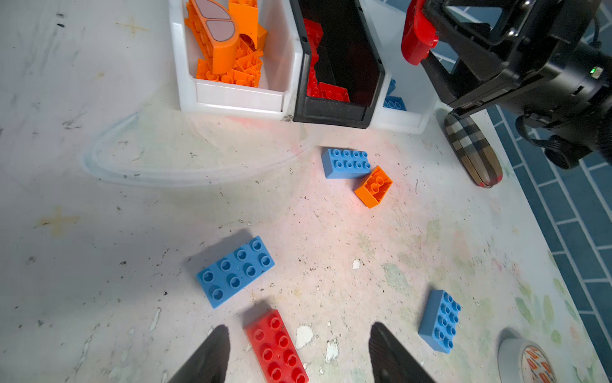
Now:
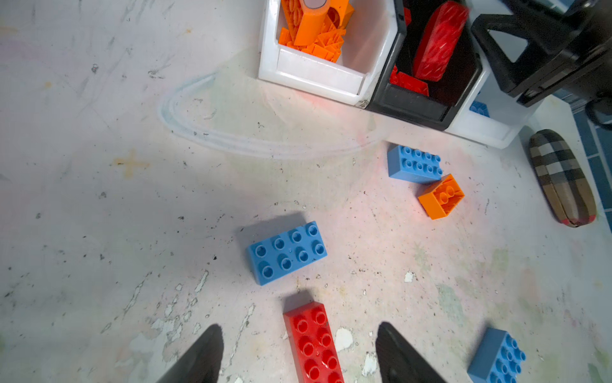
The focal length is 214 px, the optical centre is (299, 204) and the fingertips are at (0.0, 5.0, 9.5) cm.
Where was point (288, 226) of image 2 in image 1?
[235, 245]
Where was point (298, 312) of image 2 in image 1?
[255, 323]
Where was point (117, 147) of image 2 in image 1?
[39, 207]
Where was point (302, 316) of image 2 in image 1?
[258, 326]
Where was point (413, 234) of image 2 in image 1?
[355, 224]
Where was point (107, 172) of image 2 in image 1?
[32, 235]
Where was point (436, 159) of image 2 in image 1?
[363, 155]
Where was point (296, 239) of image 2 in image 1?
[241, 257]
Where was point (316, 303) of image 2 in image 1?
[272, 310]
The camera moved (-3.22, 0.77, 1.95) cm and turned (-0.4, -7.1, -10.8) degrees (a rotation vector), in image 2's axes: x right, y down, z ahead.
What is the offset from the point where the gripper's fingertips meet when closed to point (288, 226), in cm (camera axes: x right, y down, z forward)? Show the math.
Match in image 1: (235, 245)
Lens distortion: small
With the camera's turn undone = (235, 245) rotated by (0.4, 7.1, 10.8) degrees = (257, 232)
Disparity in x = 257 - 288 = -31 px
Pixels from centre = 257 - 299 = -42 px
Depth = (focal length × move right - pixels from centre × move ahead) / disparity = (214 × (-3.22) - (-42) × 1.95) / (-31) = (-689.08 - (-81.9)) / (-31) = -607.18 / (-31) = 19.6 cm
Right of the camera ≈ -1.0 cm
Down from the camera ≈ 1.8 cm
Offset = (right, down, depth) - fingertips = (-1.0, 1.8, 19.6) - (0.0, 5.0, 9.5) = (-1.0, -3.2, 10.1) cm
Between the fingers? no
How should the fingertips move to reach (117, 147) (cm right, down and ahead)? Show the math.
Match in image 1: (39, 207)
Lens distortion: small, but non-square pixels can throw off triangulation
Depth ≈ 17.0 cm
Right of the camera ≈ -14.4 cm
Down from the camera ≈ -4.3 cm
Offset = (right, down, depth) - fingertips = (-14.4, -4.3, 17.0) - (0.0, 5.0, 9.5) = (-14.4, -9.3, 7.5) cm
Between the fingers? no
